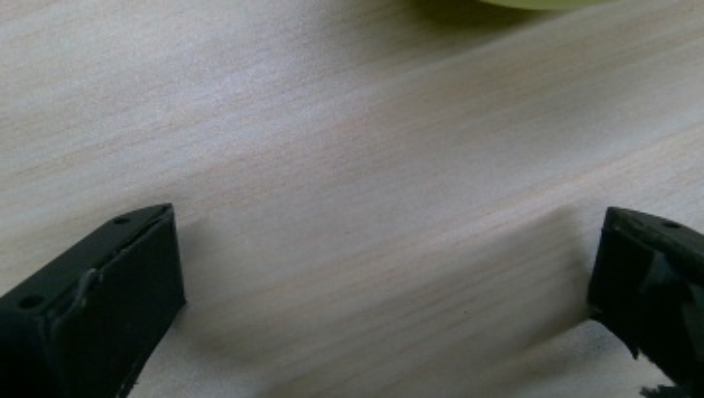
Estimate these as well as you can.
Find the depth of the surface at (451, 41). 10.3 centimeters
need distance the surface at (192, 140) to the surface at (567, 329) 10.1 centimeters
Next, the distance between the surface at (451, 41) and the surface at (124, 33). 8.1 centimeters
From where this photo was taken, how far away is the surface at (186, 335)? 9.9 centimeters
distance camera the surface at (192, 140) 10.2 centimeters
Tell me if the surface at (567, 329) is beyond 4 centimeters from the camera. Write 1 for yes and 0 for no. 1
